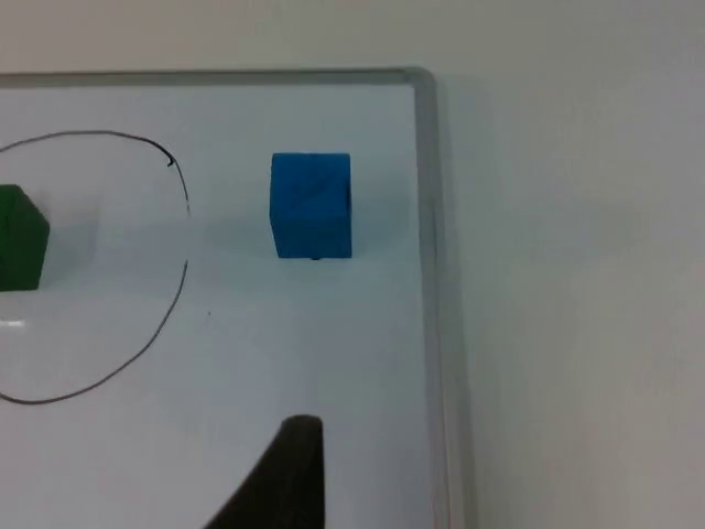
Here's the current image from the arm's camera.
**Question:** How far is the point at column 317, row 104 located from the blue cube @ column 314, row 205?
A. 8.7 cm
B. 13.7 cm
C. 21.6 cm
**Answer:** B

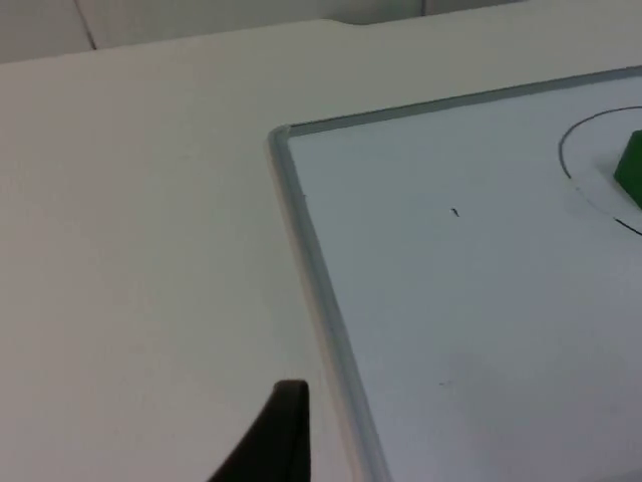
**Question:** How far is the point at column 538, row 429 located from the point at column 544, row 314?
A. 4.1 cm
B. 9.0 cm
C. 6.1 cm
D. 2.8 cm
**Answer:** B

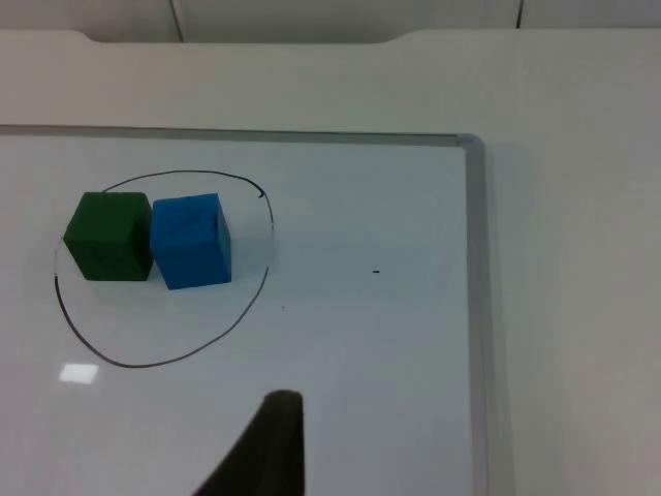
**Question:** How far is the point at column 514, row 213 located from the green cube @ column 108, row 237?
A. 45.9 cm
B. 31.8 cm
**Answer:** B

